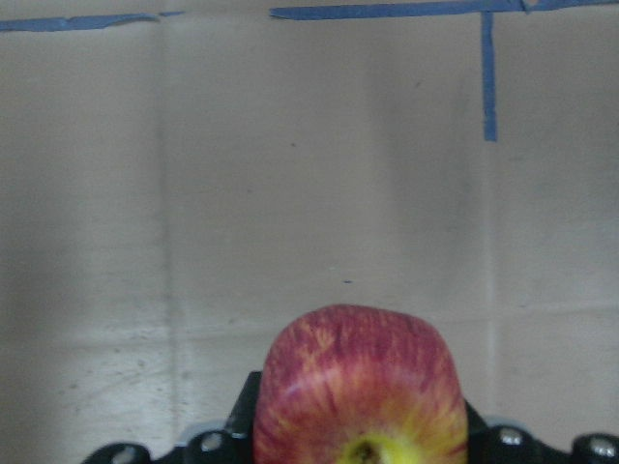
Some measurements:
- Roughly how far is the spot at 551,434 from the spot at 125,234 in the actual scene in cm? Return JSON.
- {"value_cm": 36.5}
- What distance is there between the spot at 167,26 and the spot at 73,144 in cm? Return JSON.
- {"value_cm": 11.1}
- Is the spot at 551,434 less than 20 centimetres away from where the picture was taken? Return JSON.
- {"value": false}
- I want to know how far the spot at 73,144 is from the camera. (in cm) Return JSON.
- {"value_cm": 32.9}
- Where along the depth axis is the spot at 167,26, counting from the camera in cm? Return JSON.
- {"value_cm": 33.0}
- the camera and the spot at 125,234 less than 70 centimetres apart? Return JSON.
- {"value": true}
